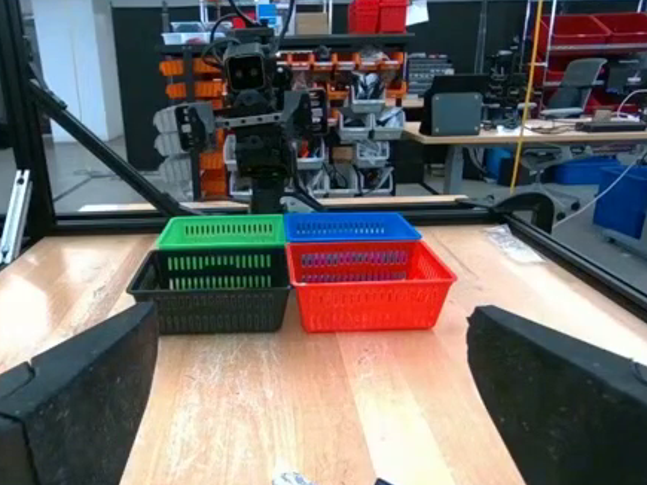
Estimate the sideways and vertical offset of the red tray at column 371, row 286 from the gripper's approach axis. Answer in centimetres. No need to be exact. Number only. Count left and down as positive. -8, 13
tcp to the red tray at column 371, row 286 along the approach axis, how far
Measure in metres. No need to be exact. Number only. 0.29
